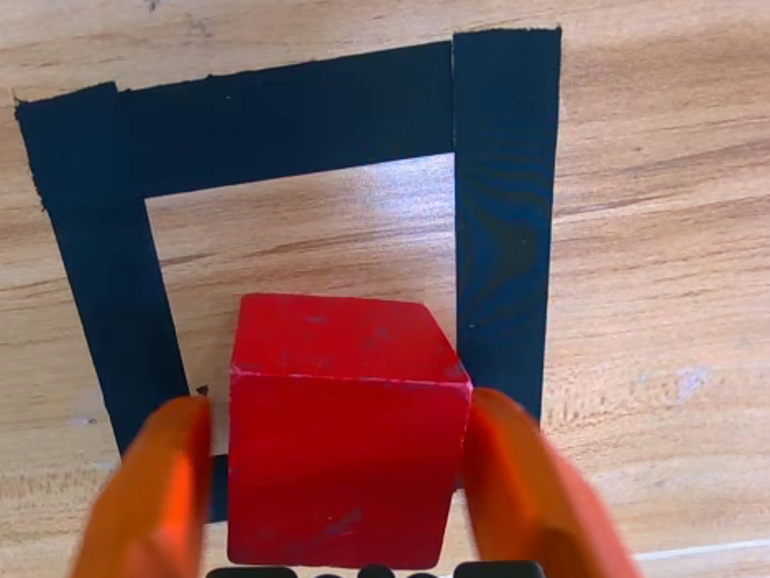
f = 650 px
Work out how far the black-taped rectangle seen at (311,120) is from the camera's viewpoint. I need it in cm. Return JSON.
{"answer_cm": 12.4}
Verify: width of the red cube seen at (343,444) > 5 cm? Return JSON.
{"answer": false}
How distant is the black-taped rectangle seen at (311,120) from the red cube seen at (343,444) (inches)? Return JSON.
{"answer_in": 2.5}
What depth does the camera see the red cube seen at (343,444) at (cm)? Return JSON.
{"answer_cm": 11.0}
